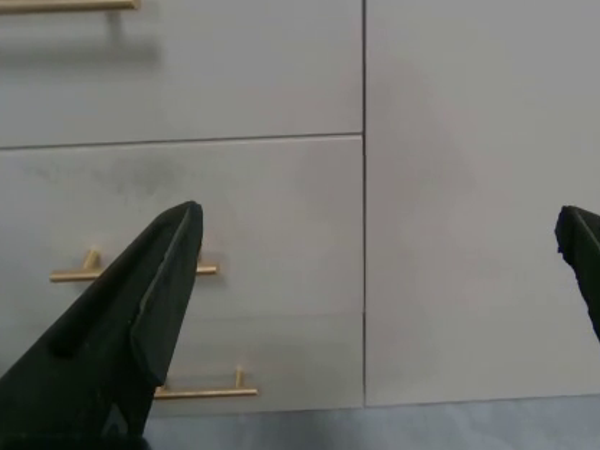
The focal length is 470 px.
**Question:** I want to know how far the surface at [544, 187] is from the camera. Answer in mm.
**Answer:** 435 millimeters.

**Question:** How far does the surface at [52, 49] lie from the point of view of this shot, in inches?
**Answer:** Estimated at 13.8 inches.

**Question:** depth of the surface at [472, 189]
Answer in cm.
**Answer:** About 43.9 centimeters from the camera.

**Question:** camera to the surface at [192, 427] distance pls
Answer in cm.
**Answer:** It's 78.2 centimeters away.

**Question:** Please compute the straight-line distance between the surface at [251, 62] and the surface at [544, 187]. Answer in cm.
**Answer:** The distance is about 29.7 centimeters.

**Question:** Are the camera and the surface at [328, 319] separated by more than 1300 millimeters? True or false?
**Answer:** False

